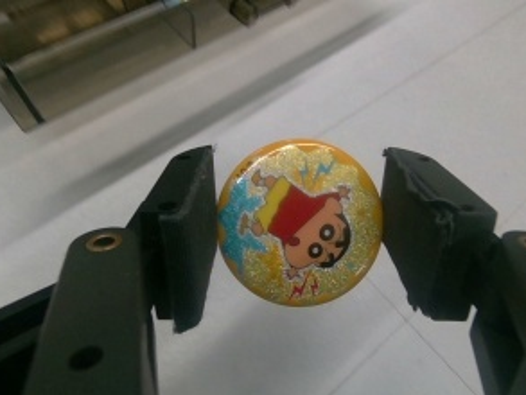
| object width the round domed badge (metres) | 0.041 |
